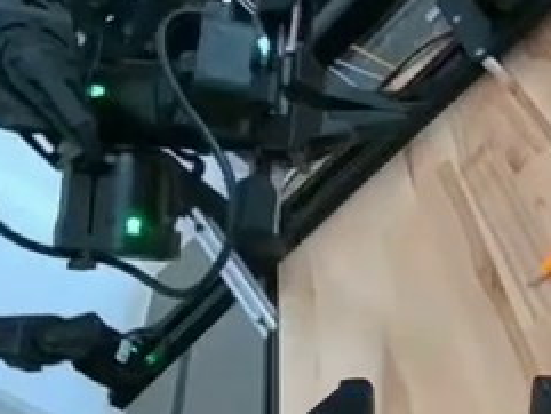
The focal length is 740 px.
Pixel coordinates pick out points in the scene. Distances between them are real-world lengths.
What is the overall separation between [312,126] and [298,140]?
0.041 ft

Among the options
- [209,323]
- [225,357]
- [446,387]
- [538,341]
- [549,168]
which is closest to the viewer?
[538,341]

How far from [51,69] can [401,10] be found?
690 mm

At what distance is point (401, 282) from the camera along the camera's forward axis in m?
0.60

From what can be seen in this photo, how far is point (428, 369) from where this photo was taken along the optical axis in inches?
19.67

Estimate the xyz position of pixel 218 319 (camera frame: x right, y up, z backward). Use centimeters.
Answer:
(-6.2, -13.0, -86.7)

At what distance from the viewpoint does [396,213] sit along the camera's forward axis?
68.1 cm

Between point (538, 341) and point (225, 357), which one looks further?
point (225, 357)

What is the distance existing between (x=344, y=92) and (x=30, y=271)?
3.23m

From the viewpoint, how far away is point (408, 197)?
0.68 meters

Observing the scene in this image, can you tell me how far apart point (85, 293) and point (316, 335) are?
307.7 cm

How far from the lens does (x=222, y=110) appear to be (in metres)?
0.46

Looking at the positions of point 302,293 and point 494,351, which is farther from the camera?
point 302,293

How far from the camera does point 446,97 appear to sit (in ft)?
2.40

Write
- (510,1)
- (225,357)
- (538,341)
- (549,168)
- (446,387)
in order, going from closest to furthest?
(538,341)
(446,387)
(549,168)
(510,1)
(225,357)

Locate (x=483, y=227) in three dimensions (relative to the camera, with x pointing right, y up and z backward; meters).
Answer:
(0.160, -0.015, -0.554)

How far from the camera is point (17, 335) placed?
857mm

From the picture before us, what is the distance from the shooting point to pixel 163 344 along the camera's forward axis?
35.53 inches

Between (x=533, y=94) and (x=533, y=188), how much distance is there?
0.12 meters

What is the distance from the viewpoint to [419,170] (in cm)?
69.6

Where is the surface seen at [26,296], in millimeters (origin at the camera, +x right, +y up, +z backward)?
(-1078, -403, -3454)

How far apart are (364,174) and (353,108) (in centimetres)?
31.3
